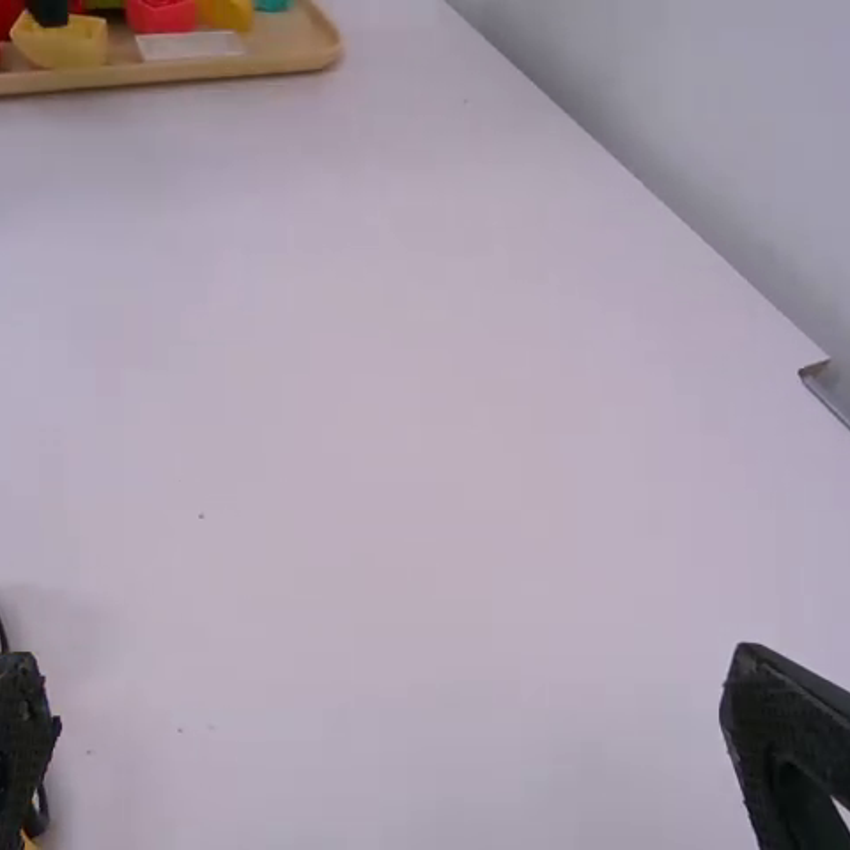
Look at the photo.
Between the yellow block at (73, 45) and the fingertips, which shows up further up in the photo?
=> In the photo, the yellow block at (73, 45) appears further up.
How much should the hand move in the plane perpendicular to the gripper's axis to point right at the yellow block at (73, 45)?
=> 18.4 cm to the left and 10.2 cm up to line up with the yellow block at (73, 45).
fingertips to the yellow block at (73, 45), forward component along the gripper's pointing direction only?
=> 39.4 cm along the approach axis.
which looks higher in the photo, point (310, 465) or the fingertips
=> Point (310, 465) is higher in the photo.
